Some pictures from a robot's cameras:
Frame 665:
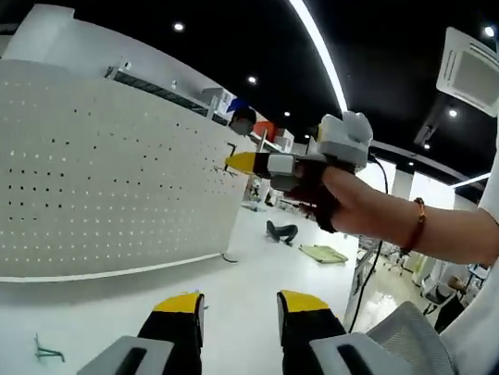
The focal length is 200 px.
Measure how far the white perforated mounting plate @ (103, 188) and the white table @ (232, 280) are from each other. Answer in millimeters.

378 mm.

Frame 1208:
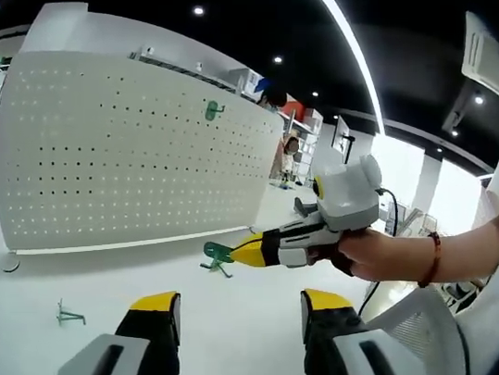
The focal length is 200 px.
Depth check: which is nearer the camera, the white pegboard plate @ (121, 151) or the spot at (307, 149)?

The white pegboard plate @ (121, 151).

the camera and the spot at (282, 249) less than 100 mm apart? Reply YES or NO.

NO.

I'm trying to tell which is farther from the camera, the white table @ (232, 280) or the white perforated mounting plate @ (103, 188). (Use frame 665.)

The white table.

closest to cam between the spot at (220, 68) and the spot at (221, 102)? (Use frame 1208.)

The spot at (221, 102).

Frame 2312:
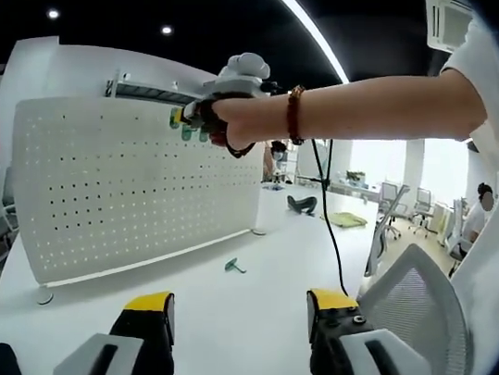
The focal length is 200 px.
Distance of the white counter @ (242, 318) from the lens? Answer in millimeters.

286 mm.

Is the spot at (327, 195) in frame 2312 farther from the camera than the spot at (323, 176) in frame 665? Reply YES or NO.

YES.

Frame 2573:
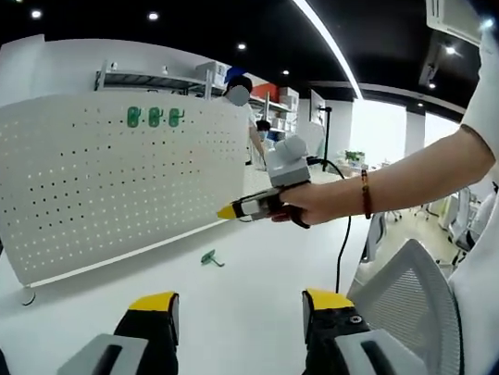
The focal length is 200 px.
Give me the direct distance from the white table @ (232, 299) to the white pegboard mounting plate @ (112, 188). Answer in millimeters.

324 mm.

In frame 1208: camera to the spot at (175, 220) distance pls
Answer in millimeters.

428 mm.

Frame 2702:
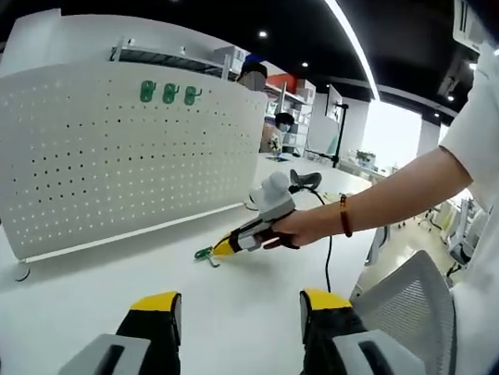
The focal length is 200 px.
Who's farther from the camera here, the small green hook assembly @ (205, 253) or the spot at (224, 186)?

The spot at (224, 186).

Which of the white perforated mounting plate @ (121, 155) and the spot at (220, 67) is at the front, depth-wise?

The white perforated mounting plate @ (121, 155).

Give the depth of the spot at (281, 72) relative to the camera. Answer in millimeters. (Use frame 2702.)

4110 mm.

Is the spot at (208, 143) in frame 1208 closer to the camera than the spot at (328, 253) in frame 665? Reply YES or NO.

YES.

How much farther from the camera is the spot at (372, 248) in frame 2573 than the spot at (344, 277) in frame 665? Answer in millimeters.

215 mm.

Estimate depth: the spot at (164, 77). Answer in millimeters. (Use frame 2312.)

2513 mm.

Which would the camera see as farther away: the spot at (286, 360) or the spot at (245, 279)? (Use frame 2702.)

The spot at (245, 279).

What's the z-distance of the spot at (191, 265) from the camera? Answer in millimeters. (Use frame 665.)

480 mm.

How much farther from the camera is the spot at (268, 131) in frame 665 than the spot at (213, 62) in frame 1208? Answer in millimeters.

2067 mm.

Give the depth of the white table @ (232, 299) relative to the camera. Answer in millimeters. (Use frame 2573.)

308 mm.

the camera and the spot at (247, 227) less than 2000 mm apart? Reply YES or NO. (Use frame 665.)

YES.

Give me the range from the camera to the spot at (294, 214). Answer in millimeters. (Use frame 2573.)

321 mm.

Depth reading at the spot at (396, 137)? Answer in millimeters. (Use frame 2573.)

4105 mm.

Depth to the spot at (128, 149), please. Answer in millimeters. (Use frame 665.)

295 mm.

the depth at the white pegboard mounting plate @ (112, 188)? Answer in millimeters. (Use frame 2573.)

331 mm.

